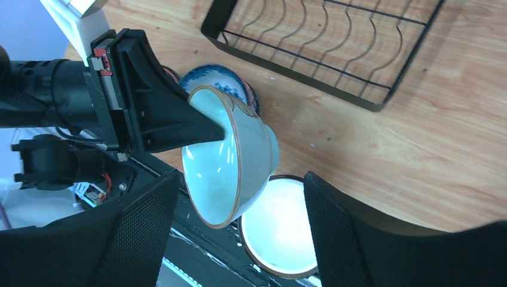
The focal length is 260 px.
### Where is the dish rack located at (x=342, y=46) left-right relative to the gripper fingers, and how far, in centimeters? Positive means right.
+14.0

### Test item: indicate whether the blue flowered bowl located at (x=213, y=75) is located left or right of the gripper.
left

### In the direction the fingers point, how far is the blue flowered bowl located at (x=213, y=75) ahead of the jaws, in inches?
8.7

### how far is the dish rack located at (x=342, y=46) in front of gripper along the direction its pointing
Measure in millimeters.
274

